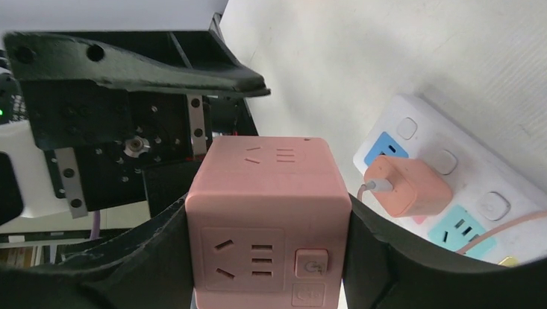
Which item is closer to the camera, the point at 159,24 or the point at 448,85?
the point at 448,85

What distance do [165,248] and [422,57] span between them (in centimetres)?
26.4

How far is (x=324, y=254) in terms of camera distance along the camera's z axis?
0.375ft

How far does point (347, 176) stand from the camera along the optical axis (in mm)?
340

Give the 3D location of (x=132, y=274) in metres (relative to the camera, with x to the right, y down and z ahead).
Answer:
(-0.031, 0.027, 0.071)

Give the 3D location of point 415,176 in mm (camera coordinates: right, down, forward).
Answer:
(91, 14, 207)

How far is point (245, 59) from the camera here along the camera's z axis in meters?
0.578

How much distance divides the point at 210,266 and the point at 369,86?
10.25 inches

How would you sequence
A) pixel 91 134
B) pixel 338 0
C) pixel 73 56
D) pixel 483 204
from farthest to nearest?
pixel 338 0 > pixel 483 204 > pixel 91 134 > pixel 73 56

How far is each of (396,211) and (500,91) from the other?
0.112 meters

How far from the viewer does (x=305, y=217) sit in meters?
0.110

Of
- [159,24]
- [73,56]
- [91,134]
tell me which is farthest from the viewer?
[159,24]

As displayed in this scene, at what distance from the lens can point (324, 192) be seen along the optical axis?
0.110 meters

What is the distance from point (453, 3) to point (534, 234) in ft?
0.593

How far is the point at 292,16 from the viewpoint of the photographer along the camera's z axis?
453 mm

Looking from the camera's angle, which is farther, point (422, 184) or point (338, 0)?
point (338, 0)

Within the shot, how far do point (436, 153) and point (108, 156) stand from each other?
0.219 meters

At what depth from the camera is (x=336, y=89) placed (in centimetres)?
36.3

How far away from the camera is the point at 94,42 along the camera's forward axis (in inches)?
5.42

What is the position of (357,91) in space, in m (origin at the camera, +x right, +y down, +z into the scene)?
(0.087, -0.067, 0.336)

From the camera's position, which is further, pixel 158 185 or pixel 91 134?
pixel 158 185

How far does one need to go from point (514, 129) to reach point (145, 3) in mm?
702

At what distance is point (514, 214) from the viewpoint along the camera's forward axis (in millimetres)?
185
